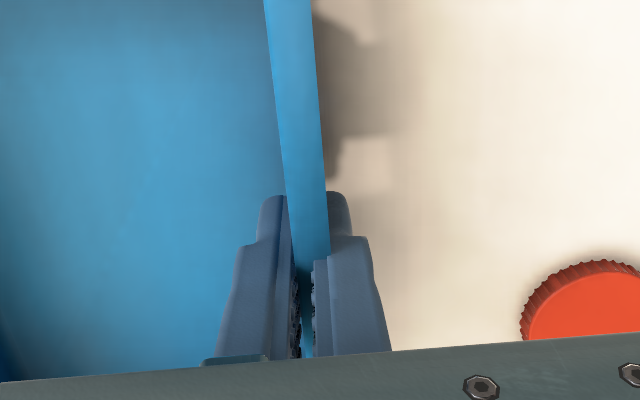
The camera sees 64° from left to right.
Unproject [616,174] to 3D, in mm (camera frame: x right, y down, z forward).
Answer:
(108, -9, 188)

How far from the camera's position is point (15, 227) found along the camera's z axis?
18.1 cm

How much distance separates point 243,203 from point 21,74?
0.08 metres

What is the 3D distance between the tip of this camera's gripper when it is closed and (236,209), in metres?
0.03

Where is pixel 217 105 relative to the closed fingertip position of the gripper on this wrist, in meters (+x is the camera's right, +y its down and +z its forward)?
(-0.028, -0.037, 0.000)

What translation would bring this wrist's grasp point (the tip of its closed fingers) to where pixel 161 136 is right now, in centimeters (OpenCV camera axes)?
(-4.7, -2.7, 0.4)

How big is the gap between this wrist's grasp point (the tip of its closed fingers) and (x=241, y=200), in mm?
28

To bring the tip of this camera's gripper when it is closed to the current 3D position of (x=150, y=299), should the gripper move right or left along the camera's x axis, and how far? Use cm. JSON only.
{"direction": "left", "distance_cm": 6.0}

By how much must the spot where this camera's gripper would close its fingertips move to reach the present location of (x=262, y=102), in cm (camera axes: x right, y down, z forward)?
(-1.4, -3.8, 0.0)

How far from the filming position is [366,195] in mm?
189

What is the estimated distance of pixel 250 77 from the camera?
16.0cm

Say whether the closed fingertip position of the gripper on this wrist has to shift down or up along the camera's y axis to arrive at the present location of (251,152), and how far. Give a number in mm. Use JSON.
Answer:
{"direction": "up", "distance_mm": 22}

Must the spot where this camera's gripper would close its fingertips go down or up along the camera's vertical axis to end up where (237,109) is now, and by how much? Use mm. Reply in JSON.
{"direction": "up", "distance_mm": 36}

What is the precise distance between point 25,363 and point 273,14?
0.606 ft

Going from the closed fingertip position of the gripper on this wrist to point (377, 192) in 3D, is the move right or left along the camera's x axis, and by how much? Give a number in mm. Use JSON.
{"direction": "right", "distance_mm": 25}

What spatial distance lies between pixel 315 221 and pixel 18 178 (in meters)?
0.11

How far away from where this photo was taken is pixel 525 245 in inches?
7.89

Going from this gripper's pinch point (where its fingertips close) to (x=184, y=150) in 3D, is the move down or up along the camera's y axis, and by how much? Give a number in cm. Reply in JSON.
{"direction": "up", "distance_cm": 2.3}

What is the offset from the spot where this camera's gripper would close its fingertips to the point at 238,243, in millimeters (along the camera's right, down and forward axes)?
(-25, 9, 23)

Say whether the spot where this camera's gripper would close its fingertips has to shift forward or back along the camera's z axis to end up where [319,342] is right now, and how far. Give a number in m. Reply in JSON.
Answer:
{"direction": "back", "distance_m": 0.066}
